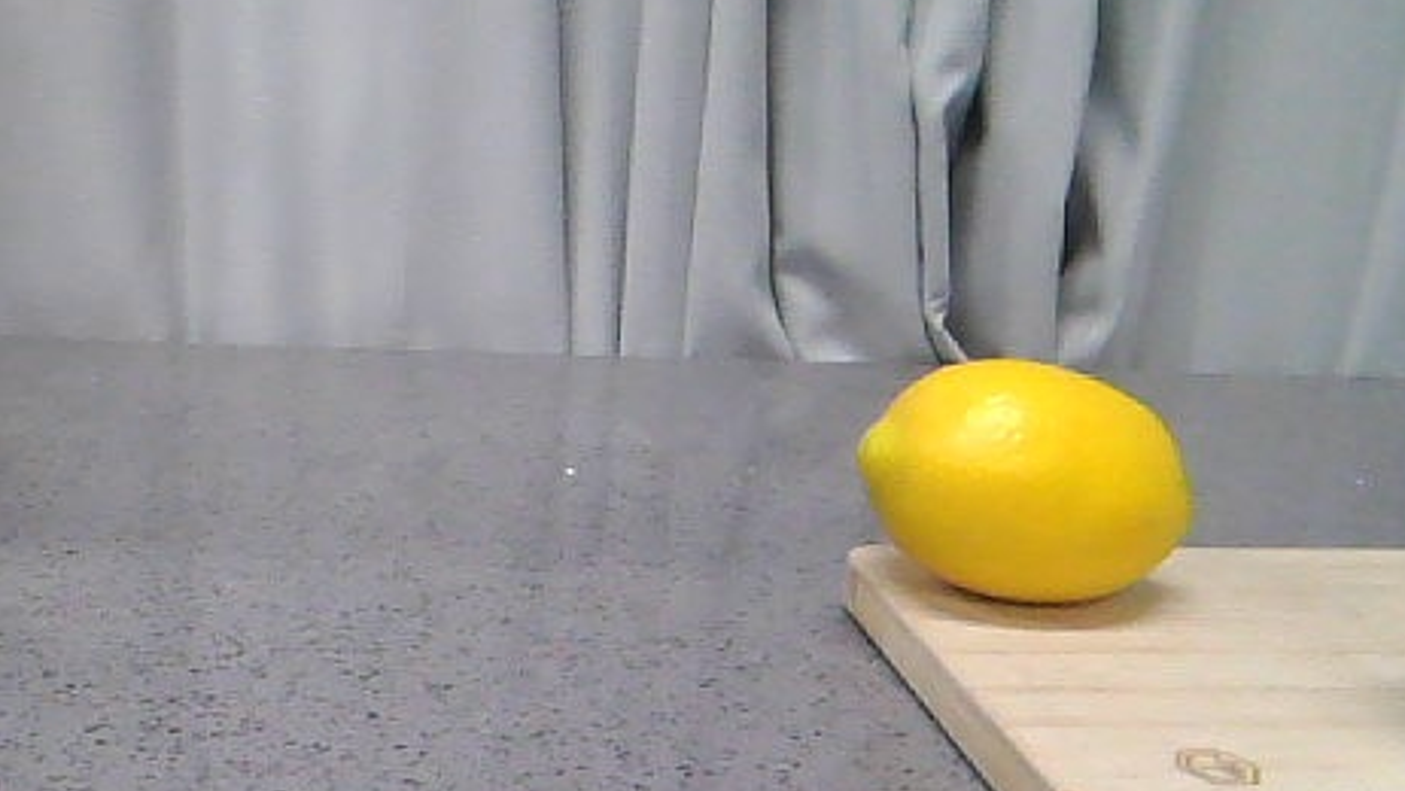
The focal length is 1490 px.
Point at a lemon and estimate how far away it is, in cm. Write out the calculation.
Location: (1026, 479)
Edges: (865, 482), (1190, 482)
Size in pixels = 1190 − 865 = 325 px
True size ≈ 8.2 cm
Depth = focal length × true size / size in pixels = 1490 × 8.2 / 325 = 37.6 cm
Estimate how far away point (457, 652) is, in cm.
41.8
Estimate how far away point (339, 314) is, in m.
0.772
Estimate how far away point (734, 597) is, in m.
0.464
